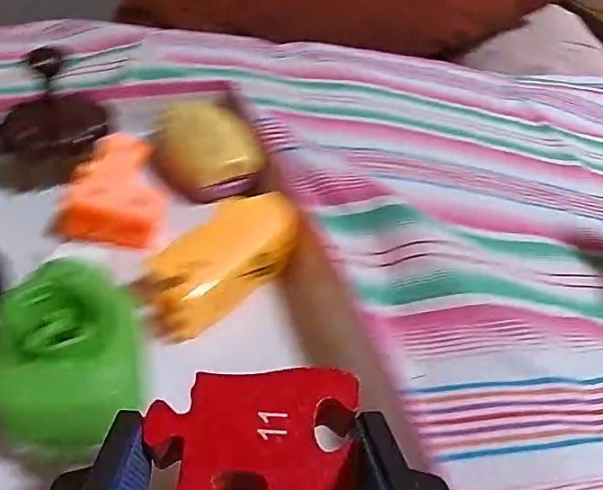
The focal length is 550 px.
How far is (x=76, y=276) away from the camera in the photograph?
16.6 cm

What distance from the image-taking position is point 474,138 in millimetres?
402

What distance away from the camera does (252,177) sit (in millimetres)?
265

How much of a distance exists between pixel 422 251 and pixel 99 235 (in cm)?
15.4

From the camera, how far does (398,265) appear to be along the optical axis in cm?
26.7

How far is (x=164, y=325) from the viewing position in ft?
0.653

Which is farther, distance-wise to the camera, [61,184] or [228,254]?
[61,184]

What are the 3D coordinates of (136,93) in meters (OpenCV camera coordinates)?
(-0.093, -0.088, 0.299)

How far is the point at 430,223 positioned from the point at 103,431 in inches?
7.83

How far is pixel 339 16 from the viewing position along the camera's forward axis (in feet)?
1.840

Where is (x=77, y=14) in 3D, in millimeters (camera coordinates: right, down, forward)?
(-394, -424, 881)

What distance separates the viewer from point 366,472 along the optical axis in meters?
0.100

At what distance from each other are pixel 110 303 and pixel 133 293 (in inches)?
2.09

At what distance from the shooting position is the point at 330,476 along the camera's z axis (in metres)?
0.102

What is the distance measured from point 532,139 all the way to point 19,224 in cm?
39.1

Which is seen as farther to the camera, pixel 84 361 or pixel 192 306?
pixel 192 306

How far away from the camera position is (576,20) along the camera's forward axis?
80.0 centimetres

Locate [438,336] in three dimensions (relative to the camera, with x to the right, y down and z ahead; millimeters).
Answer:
(60, 39, 233)

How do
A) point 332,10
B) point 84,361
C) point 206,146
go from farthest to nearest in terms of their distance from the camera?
point 332,10 > point 206,146 > point 84,361

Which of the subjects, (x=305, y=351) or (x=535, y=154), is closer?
(x=305, y=351)

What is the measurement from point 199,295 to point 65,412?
0.068 m

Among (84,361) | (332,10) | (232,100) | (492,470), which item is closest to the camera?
(84,361)

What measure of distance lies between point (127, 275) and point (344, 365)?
0.098m
